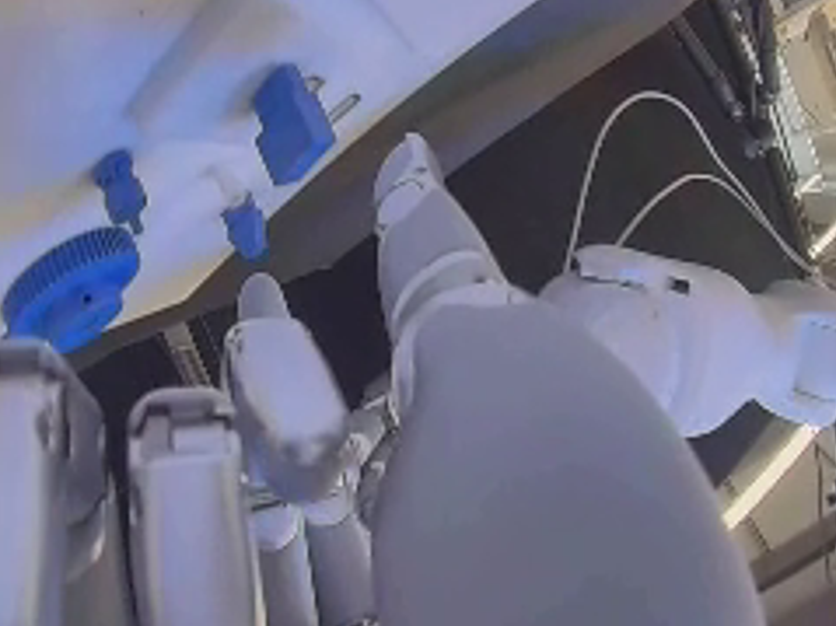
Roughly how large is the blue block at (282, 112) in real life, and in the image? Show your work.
Actual size ≈ 3.0 cm
Opposite edges: (267, 81), (311, 169)
Apparent size = √((311 - 267)² + (169 - 81)²) = 98 px
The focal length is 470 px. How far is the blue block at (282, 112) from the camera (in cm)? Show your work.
Depth = focal length · actual size / apparent size = 470 · 3.0 / 98 = 14.4 cm
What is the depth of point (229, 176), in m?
0.20
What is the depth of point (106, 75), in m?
0.10
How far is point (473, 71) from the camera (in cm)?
28.1
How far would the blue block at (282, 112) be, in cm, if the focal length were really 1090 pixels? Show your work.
Depth = focal length · actual size / apparent size = 1090 · 3.0 / 98 = 33.4 cm
